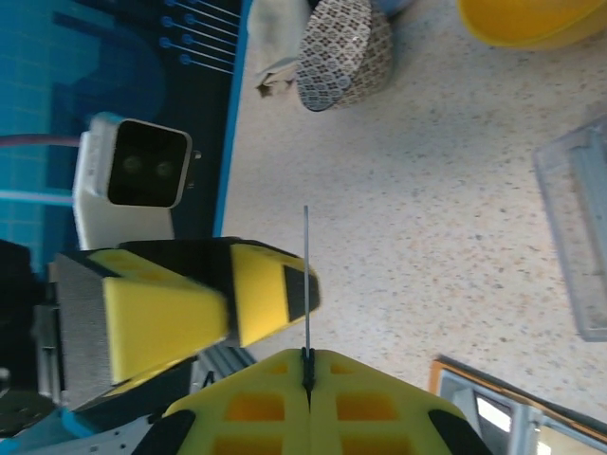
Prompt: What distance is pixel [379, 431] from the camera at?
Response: approximately 5.7 cm

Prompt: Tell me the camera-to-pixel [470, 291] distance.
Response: approximately 28.0 cm

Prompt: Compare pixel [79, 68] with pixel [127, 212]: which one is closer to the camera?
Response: pixel [127, 212]

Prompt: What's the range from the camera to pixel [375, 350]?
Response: approximately 36.0 cm

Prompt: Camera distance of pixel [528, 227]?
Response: approximately 24.8 cm

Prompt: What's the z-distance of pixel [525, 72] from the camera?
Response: approximately 25.5 cm

